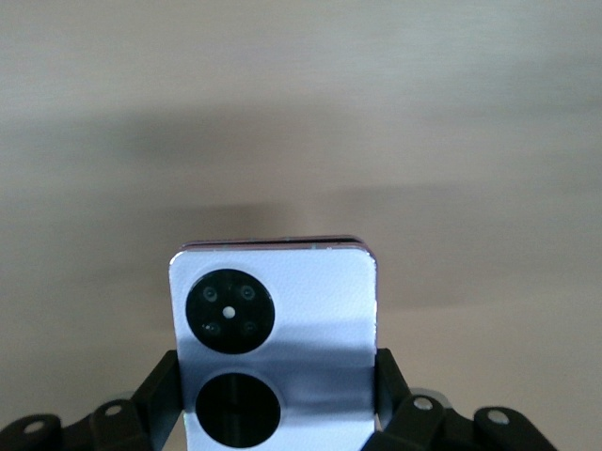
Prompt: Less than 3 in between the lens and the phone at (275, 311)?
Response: no

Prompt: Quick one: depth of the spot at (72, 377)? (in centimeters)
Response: Depth: 27.3 cm.

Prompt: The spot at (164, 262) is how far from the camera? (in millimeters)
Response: Approximately 242 mm.

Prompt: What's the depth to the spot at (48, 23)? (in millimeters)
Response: Somewhere near 193 mm.

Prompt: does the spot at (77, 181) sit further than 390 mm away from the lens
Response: no

